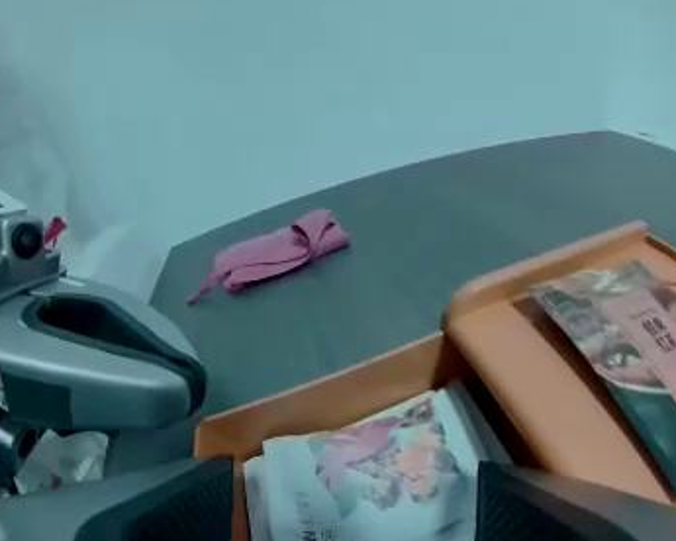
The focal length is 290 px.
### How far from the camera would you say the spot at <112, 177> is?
Approx. 44.0 cm.

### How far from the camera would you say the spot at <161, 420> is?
Approx. 10.4 cm.

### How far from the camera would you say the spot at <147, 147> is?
Approx. 44.1 cm.

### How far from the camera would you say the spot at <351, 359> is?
Approx. 20.5 cm.

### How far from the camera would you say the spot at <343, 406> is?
Approx. 12.7 cm.

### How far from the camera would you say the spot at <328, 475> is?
Approx. 10.8 cm.

